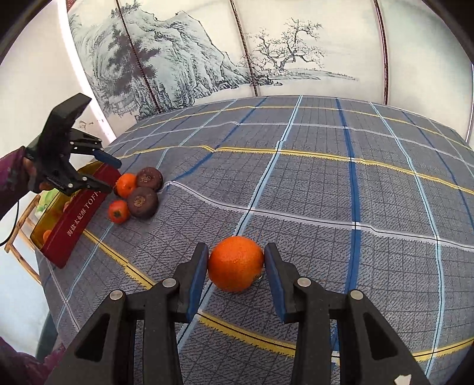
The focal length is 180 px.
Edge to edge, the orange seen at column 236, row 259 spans 3.2 cm.
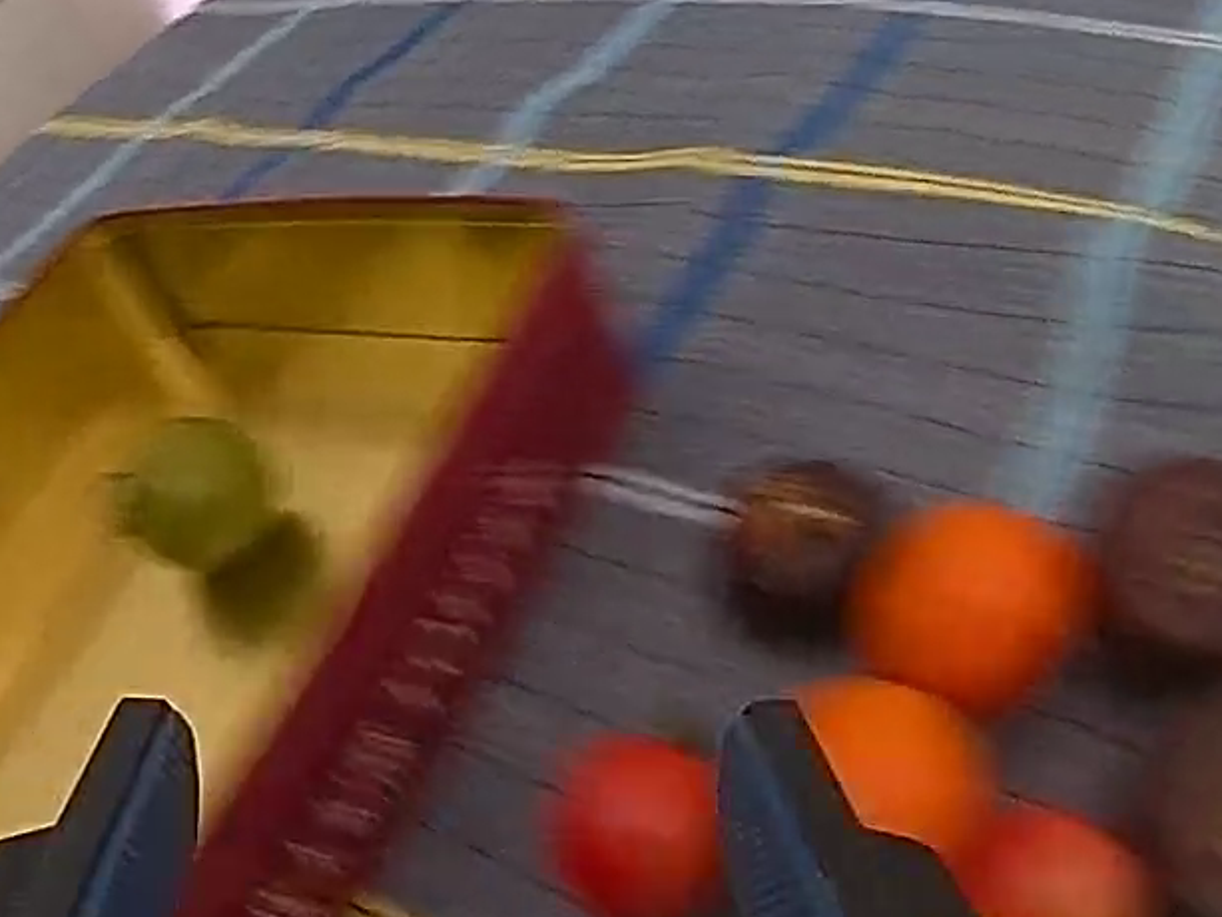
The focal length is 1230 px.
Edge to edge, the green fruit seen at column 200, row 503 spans 3.6 cm.
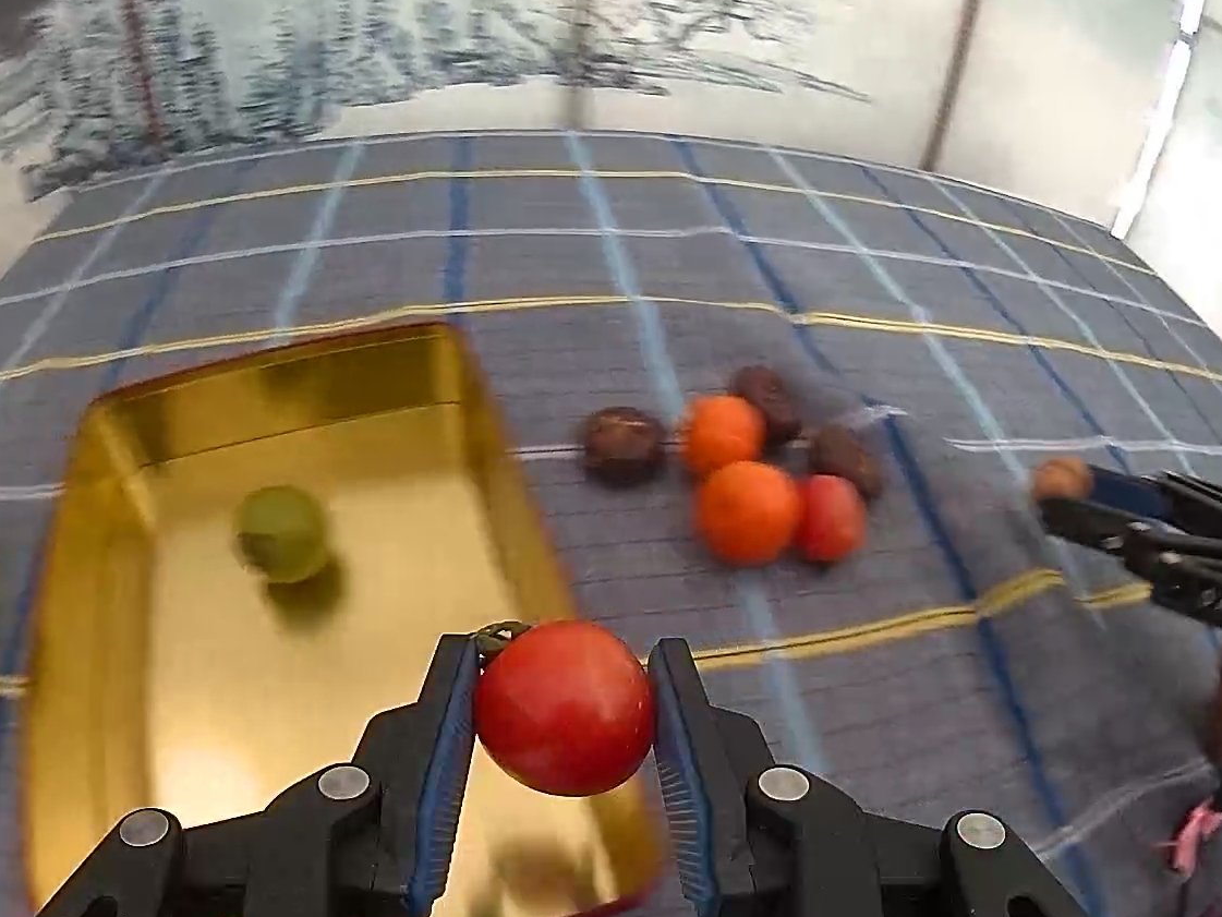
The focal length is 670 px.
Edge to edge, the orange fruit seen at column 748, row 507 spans 4.1 cm.
